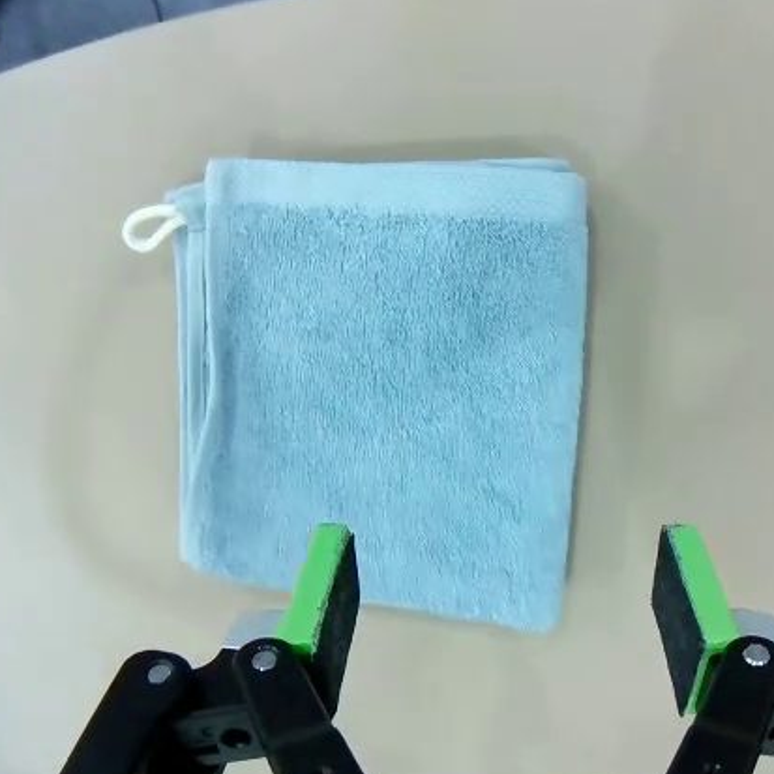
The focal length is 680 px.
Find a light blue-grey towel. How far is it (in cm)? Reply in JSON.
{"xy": [381, 315], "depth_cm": 25.8}
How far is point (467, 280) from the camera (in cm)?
25.0
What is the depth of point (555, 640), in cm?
27.7
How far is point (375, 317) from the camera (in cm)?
25.8
